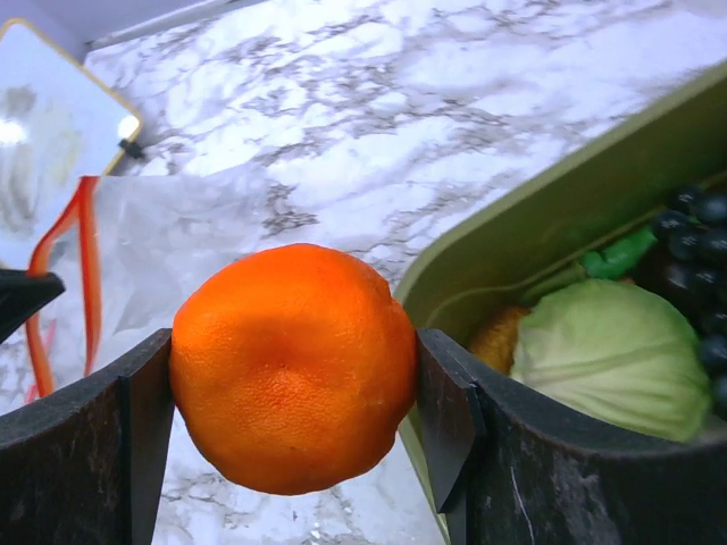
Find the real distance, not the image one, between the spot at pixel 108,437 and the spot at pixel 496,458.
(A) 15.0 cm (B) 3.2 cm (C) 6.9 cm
C
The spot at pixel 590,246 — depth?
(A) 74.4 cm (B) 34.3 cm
B
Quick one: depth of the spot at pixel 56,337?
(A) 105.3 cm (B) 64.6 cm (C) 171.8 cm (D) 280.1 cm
B
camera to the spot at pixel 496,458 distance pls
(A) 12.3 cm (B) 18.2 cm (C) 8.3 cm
C
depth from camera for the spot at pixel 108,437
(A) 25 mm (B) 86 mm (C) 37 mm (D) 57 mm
B
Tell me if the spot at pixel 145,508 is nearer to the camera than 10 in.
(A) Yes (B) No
A
